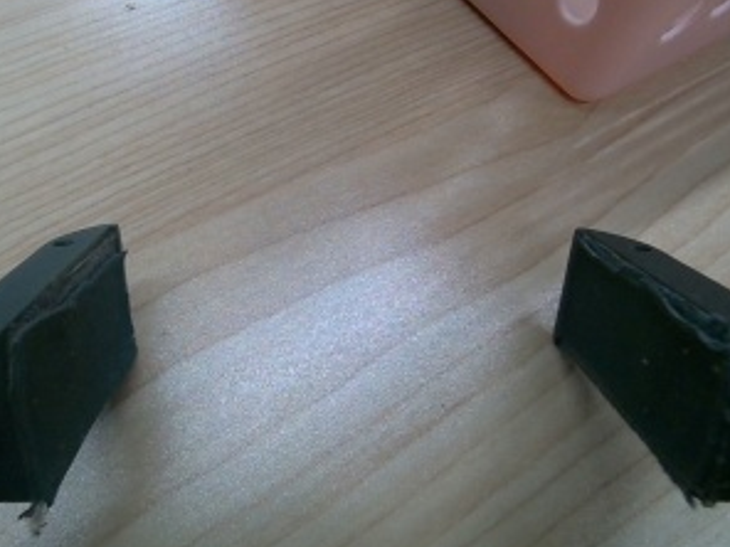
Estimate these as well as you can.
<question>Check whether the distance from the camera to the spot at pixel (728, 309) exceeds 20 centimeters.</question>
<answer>No</answer>
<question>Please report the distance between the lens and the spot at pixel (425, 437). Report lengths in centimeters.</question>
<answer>About 9.9 centimeters.</answer>
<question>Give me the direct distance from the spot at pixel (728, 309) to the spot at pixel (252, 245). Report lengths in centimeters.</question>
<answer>About 7.9 centimeters.</answer>
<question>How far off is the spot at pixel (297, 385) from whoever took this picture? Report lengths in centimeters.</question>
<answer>It's 10.0 centimeters away.</answer>
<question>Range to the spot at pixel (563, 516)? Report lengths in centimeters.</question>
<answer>It's about 9.7 centimeters away.</answer>
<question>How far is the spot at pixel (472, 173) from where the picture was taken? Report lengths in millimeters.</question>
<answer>About 123 millimeters.</answer>
